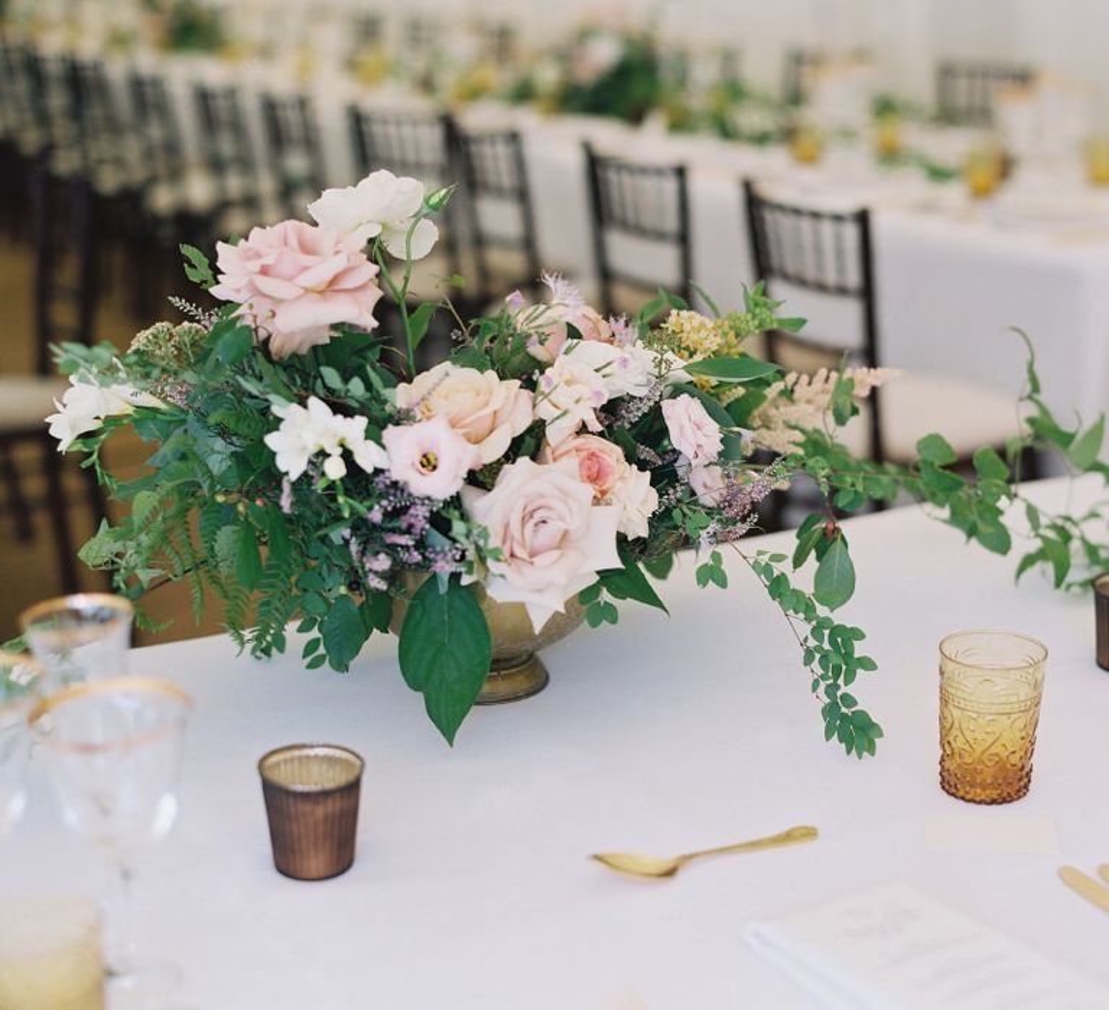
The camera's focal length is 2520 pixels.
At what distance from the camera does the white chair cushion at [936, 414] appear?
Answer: 3.63 meters
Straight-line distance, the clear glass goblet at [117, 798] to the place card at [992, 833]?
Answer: 0.63 meters
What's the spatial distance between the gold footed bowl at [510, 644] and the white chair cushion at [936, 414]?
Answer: 1.82 meters
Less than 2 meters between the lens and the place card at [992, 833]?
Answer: yes
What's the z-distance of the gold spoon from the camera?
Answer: 1.70 meters
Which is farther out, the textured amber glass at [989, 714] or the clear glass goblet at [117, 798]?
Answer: the textured amber glass
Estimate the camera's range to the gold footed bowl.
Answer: 1.92 meters
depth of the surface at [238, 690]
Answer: 2.01 meters
